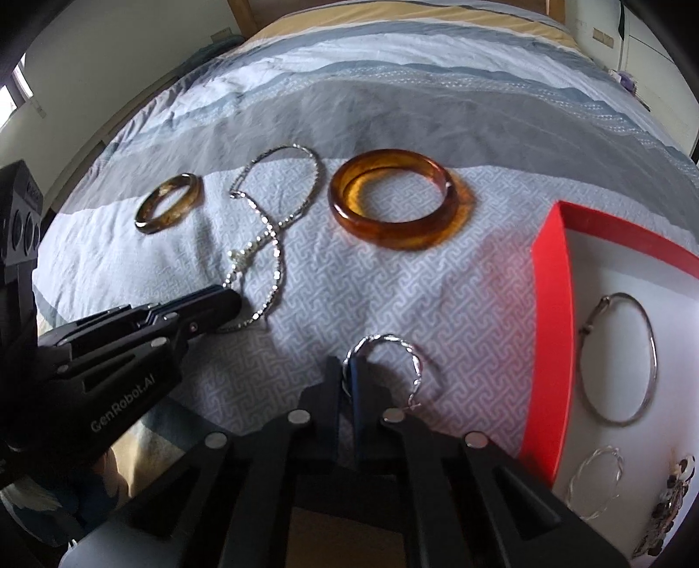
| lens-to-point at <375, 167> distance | 16 cm |
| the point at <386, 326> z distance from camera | 11 cm |
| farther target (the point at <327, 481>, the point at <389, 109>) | the point at <389, 109> |
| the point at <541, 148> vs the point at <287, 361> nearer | the point at <287, 361> |
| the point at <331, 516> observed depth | 8 cm |
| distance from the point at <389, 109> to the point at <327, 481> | 26 cm |
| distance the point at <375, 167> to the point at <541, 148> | 14 cm |
